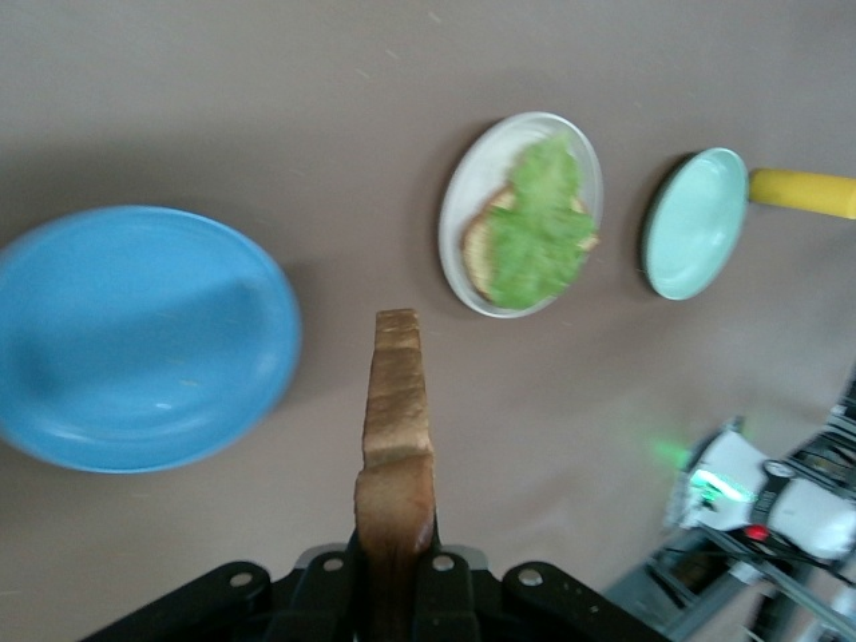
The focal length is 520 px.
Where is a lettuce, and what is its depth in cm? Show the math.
Pixel: (537, 234)
Edges: (540, 142), (543, 299)
Size in pixels = √((543 - 540)² + (299 - 142)²) = 157 px
Actual size ≈ 15.4 cm
Depth = focal length × actual size / size in pixels = 520 × 15.4 / 157 = 51.0 cm
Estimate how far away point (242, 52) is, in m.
0.342
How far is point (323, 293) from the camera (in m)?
0.441
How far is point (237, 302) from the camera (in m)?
0.395
